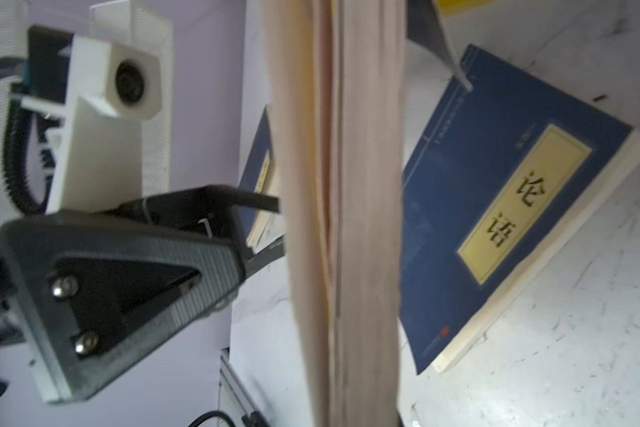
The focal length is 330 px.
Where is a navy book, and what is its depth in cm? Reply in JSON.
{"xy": [513, 150], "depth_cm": 20.3}
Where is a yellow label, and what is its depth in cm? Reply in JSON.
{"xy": [556, 156], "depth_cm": 18.0}
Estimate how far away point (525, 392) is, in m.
0.21
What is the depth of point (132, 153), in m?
0.18
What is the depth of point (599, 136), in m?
0.16
